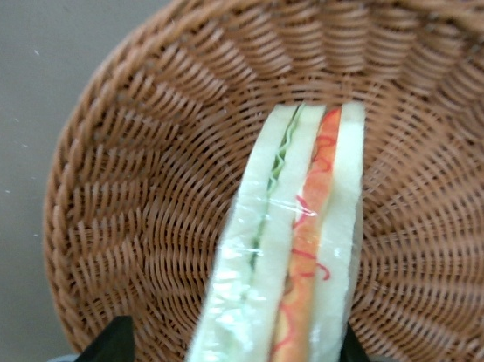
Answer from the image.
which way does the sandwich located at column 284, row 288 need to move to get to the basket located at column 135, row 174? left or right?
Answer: left
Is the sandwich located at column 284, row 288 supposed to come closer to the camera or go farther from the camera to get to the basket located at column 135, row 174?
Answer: farther
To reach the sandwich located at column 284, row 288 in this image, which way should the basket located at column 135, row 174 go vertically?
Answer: down
